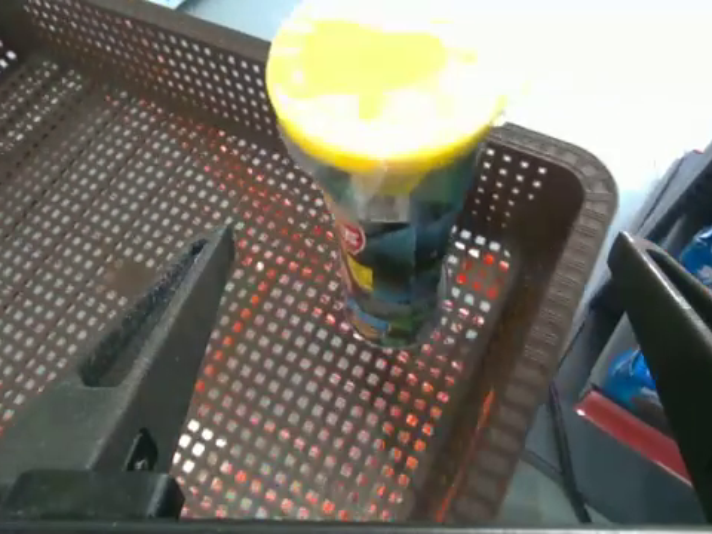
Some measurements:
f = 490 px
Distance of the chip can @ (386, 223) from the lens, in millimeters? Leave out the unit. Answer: 156
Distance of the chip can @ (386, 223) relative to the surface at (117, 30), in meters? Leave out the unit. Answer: 0.351
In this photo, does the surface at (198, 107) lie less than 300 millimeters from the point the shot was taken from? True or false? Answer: false
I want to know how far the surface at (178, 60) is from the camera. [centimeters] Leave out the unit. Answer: 38.1
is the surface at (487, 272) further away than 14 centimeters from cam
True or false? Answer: true
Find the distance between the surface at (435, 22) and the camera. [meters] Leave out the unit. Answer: 0.138
